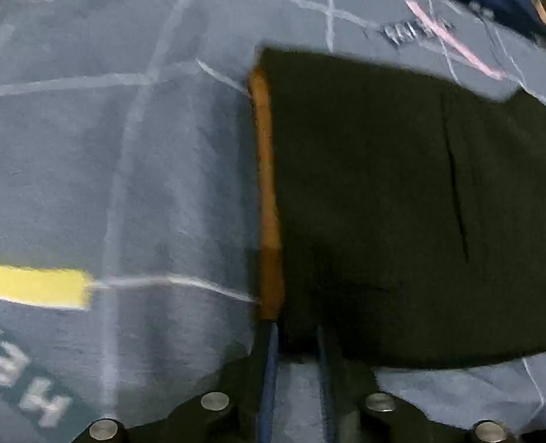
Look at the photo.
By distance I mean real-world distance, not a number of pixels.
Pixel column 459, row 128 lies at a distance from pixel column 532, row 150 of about 10 centimeters.
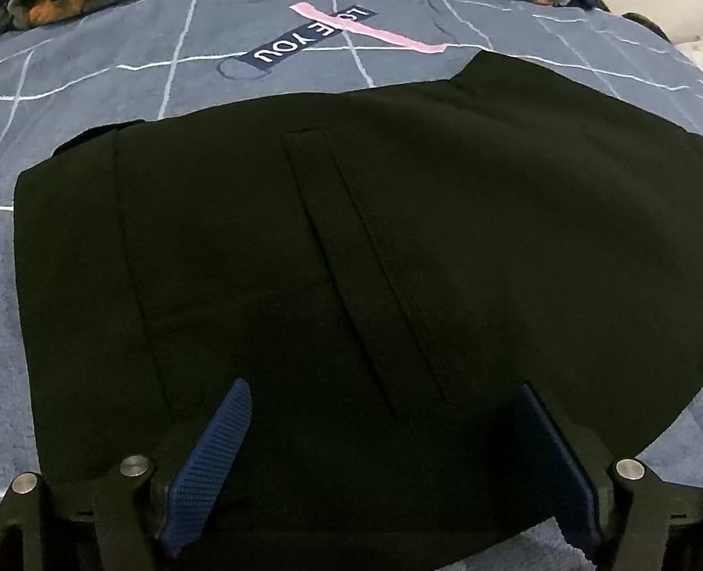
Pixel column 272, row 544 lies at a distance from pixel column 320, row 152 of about 14 centimeters.
